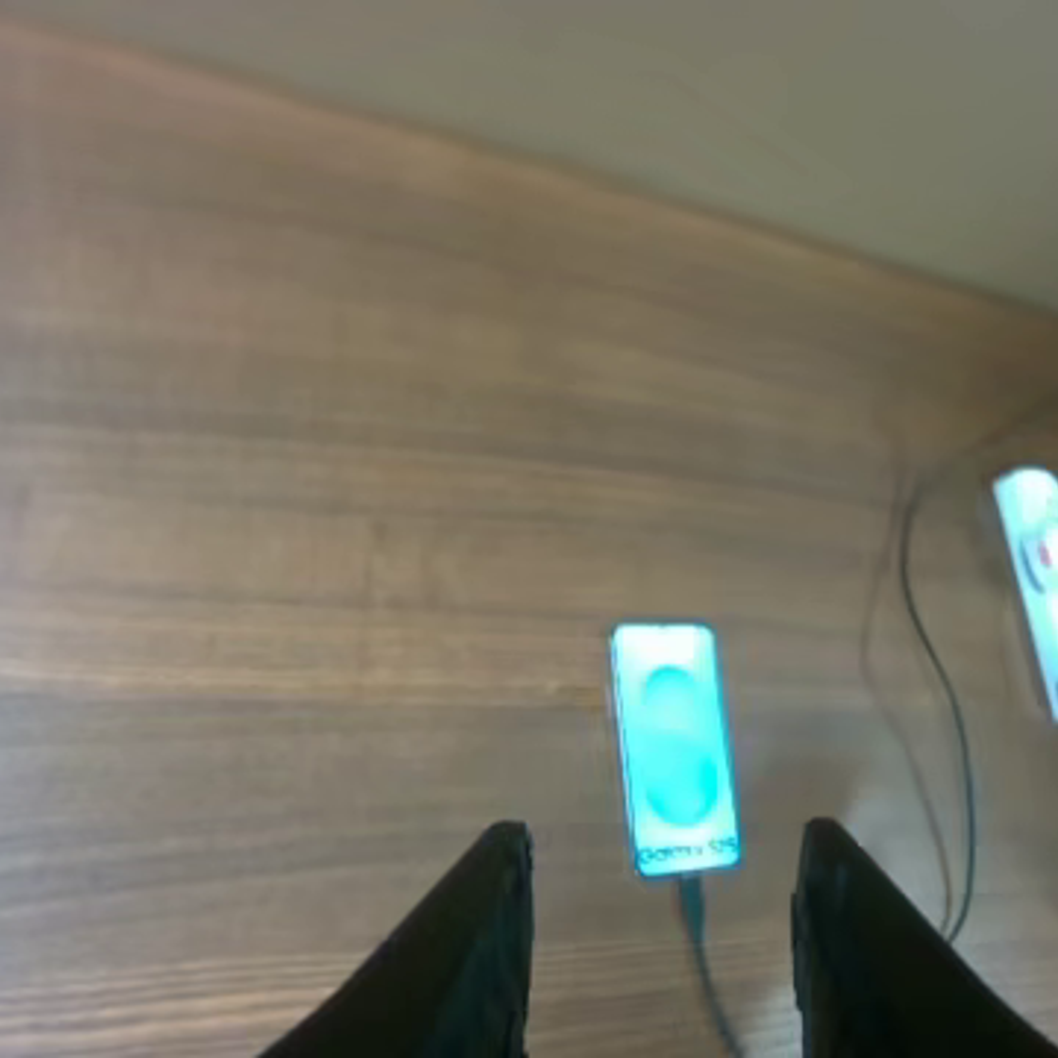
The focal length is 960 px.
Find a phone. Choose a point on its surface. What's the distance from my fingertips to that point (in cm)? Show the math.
Where the fingertips would meet: at (662, 868), depth: about 9.5 cm
Phone: at (665, 671), depth: about 57.6 cm
Ahead = object depth - fingertip depth = 57.6 - 9.5 = 48.1 cm
Right of the fingertips: about -0.3 cm
Down from the fingertips: about 5.1 cm
Straight-line distance = sqrt(ahead^2 + right^2 + down^2) = sqrt(48.1^2 + (-0.3)^2 + 5.1^2) = 48.4 cm
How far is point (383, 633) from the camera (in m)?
0.51
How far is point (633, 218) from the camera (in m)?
0.69
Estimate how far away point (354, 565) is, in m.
0.52
